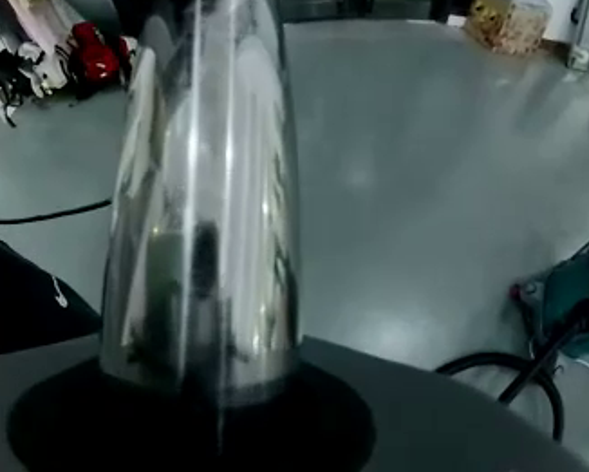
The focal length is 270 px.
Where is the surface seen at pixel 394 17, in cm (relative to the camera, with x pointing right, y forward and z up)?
(99.9, 198.4, 178.2)

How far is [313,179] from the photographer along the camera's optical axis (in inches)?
44.98

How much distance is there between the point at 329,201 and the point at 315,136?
0.363m

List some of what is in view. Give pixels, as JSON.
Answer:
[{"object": "chrome tube", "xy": [197, 208]}]

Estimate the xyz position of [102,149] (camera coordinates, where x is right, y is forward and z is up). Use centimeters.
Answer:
(-99.3, 113.8, 44.8)

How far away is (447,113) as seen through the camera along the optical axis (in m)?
1.424

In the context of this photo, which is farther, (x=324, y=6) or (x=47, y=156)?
(x=324, y=6)

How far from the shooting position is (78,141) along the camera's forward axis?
115.2 centimetres

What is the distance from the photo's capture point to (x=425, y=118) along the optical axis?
4.534 feet

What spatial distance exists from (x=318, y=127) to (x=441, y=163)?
592mm

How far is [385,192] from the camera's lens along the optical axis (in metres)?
1.146

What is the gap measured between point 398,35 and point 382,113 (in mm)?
1081

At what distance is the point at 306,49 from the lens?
165.2 centimetres

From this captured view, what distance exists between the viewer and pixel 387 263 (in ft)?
3.314

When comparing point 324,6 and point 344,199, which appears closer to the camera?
point 344,199

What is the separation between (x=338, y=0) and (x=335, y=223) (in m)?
1.925

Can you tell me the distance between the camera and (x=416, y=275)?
99.7 centimetres

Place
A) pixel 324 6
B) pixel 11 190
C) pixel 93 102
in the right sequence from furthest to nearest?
pixel 324 6, pixel 93 102, pixel 11 190
